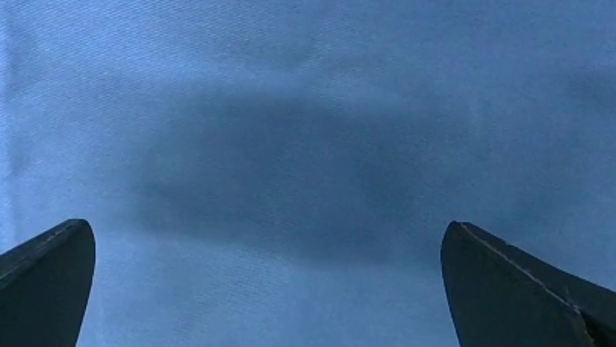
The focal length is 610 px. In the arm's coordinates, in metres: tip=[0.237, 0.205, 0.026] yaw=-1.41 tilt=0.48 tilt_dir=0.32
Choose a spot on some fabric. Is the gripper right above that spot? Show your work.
Fabric: pixel (273, 31)
Going straight down, the gripper lands at: (263, 188)
Gap right in the picture ~ 0.002 m
Gap up in the picture ~ 0.043 m
Picture right, in the arm's axes = (cos(yaw), sin(yaw)) = (cos(-1.41), sin(-1.41)) = (0.160, -0.987)
Picture up, in the arm's axes = (-sin(yaw), cos(yaw)) = (0.987, 0.160)
Move = gap right * picture right + gap up * picture up = 0.002 * (0.160, -0.987) + 0.043 * (0.987, 0.160) = (0.043, 0.005) m
Target = tip + move = (0.237, 0.205) + (0.043, 0.005) = (0.280, 0.210) m
Distance to move = sqrt(0.043**2 + 0.005**2) = 0.043 m
Lined up (within 0.02 m)? 0.043 >= 0.02, so no
